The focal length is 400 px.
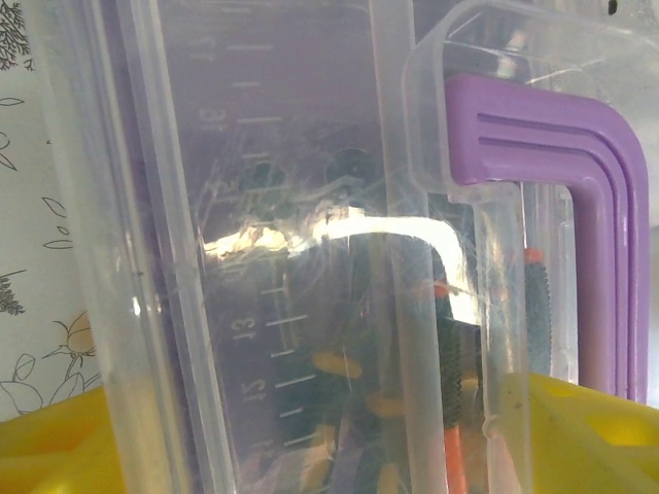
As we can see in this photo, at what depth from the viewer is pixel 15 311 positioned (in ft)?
0.499

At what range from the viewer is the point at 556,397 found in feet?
0.251

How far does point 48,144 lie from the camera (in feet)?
0.500

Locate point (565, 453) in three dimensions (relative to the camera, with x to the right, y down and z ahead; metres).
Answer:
(0.040, 0.036, 0.069)

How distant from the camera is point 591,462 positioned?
6.2 cm

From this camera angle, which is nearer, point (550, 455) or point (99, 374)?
point (550, 455)

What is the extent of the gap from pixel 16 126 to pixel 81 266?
57 millimetres

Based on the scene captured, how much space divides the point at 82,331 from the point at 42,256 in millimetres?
34

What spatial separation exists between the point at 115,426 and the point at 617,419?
0.293ft

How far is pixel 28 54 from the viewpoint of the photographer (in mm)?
148

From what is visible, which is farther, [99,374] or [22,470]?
[99,374]

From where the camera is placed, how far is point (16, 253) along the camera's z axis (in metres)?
0.151

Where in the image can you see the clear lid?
[340, 232]

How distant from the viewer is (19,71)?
0.147 metres

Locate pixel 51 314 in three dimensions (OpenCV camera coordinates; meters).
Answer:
(-0.111, 0.026, 0.157)

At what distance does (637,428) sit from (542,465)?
0.71 inches

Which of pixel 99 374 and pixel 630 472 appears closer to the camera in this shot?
pixel 630 472

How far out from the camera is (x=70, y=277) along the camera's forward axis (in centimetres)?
15.9
